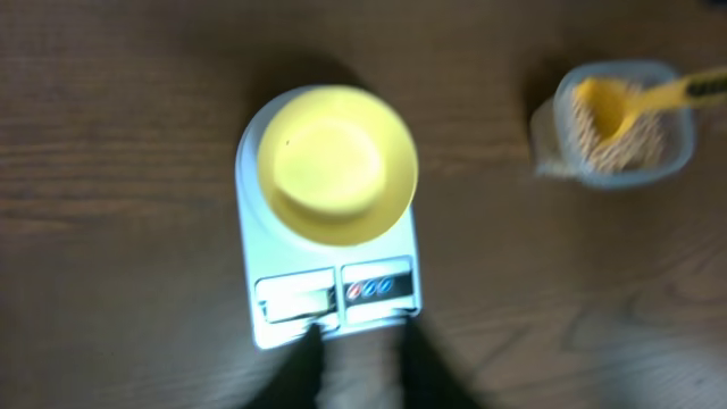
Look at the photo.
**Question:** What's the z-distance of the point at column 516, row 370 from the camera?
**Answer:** roughly 38.9 cm

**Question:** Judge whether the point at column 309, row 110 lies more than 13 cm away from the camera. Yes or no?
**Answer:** yes

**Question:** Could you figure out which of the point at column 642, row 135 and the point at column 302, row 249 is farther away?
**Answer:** the point at column 642, row 135

